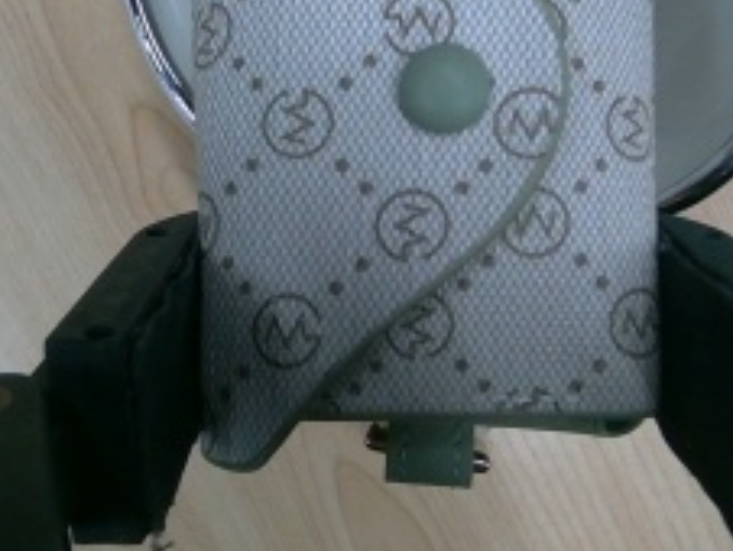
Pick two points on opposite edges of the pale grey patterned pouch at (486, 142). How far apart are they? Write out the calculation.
Physical span ≈ 4.9 cm
Endpoints: (200, 147), (650, 140)
Apparent span = √((650 − 200)² + (147 − 140)²) = 450 px
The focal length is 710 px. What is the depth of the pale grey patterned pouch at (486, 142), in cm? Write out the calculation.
Depth = focal length × physical span / apparent span = 710 × 4.9 / 450 = 7.7 cm
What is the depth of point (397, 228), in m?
0.074
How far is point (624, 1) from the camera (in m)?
0.078
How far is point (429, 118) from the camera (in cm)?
7.3
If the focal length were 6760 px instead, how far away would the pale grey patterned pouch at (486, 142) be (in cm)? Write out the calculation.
Depth = focal length × physical span / apparent span = 6760 × 4.9 / 450 = 73.6 cm
